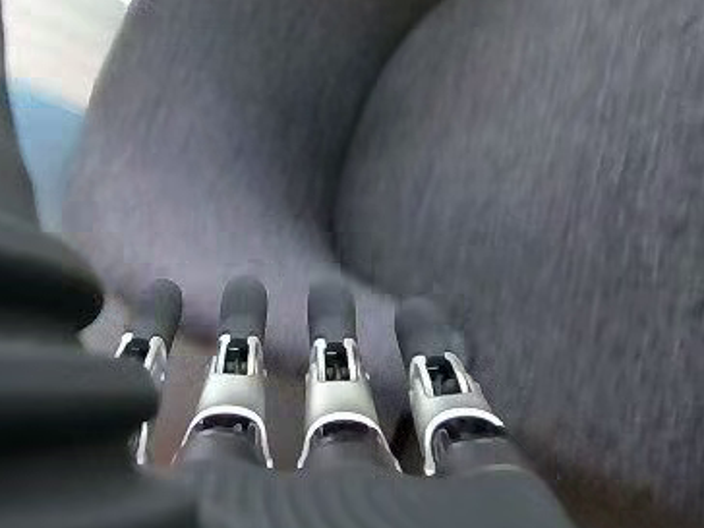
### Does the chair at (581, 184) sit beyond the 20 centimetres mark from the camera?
Yes

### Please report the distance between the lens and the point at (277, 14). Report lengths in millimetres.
832 millimetres

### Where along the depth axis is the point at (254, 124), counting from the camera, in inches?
32.9 inches

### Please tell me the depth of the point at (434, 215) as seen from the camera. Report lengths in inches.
25.5 inches

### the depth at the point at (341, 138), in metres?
0.886 metres

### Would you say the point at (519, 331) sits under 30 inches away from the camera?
Yes

